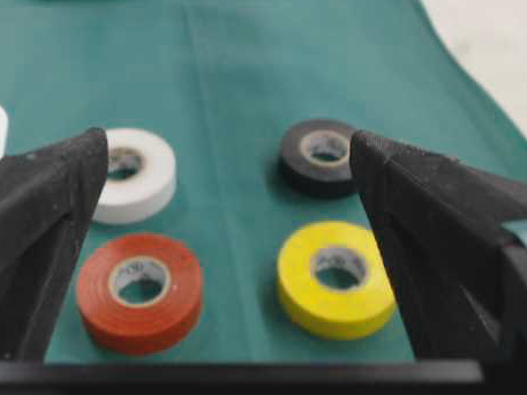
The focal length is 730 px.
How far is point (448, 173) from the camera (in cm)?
12.6
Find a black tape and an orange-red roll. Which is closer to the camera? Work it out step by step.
Black tape: pixel (314, 148), depth ≈ 53.9 cm
Orange-red roll: pixel (135, 329), depth ≈ 40.2 cm
Comparison: 40.2 < 53.9
Closer to the camera: orange-red roll
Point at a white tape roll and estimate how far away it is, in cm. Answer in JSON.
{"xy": [140, 185], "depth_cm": 48.8}
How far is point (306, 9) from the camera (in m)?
0.70
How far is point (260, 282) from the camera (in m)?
0.45
